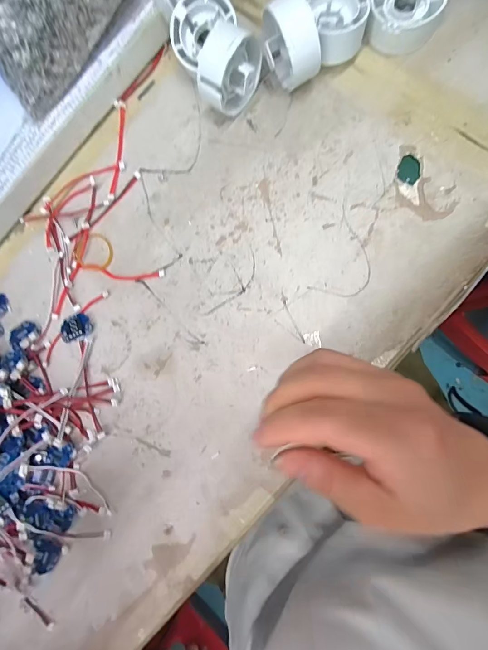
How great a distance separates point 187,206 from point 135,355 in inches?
5.32

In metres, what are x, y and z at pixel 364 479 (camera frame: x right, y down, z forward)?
(0.053, 0.068, 0.140)

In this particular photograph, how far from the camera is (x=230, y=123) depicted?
277mm

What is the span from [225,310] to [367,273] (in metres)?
0.115

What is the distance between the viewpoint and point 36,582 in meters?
0.262

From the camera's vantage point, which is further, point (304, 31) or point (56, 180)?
point (56, 180)

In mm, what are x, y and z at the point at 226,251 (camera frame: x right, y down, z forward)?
(-15, -61, 266)

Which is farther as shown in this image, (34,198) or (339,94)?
(34,198)

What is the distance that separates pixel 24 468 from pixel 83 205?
229 mm

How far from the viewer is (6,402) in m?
0.259

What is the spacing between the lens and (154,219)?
0.279m

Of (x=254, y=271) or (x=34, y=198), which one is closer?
(x=254, y=271)

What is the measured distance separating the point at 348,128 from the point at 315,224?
8.4cm

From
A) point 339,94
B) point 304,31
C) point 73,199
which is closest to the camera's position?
point 304,31

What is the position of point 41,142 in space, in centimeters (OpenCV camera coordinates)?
(-17.3, -15.6, 27.3)

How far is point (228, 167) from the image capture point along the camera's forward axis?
0.893 ft

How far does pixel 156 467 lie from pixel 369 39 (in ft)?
1.285

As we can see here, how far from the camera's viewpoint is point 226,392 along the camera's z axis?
25.4 cm

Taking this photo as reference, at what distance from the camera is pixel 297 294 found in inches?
9.96

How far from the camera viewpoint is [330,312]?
24.7cm

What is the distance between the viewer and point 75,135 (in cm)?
28.5

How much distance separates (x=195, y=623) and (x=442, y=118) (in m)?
1.153

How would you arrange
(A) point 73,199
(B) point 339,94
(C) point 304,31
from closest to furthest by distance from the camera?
(C) point 304,31, (B) point 339,94, (A) point 73,199
